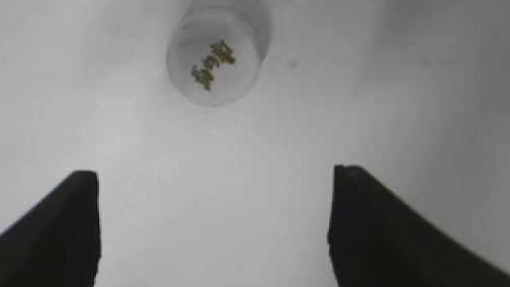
How far does the arm still need to advance before the fingertips are even with the small white cap at (213,55), in cm? Tell me briefly. Around 3 cm to go.
In gripper terms, how much left/right and up/down until the tool tip points at the small white cap at (213,55), in cm? Tell me briefly. Just 0 cm to the left and 3 cm up.
